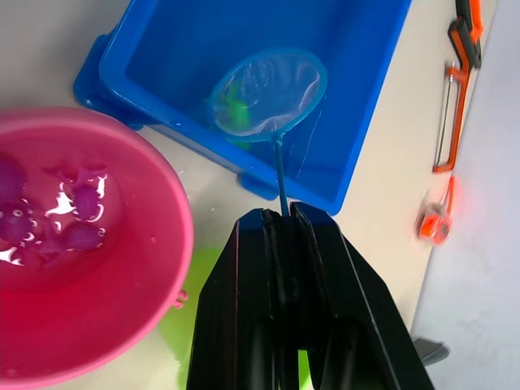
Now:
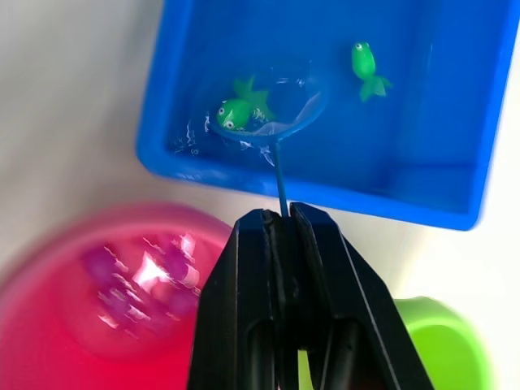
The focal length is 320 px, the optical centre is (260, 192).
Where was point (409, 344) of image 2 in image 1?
on the gripper
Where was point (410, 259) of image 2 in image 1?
hidden
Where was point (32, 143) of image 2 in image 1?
out of view
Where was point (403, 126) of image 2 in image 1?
[300, 140]
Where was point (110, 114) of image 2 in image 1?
[49, 65]
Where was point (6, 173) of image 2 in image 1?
out of view
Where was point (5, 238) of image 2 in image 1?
out of view
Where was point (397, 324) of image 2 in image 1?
on the gripper
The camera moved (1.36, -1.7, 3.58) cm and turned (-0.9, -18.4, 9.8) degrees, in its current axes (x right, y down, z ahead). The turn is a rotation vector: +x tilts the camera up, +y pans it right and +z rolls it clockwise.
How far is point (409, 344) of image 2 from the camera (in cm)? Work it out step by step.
In image 1: it moves with the camera, so can't triangulate
Depth by eye ≈ 5.5 cm
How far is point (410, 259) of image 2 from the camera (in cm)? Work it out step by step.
In image 1: hidden, so can't triangulate
Depth by eye ≈ 25.0 cm
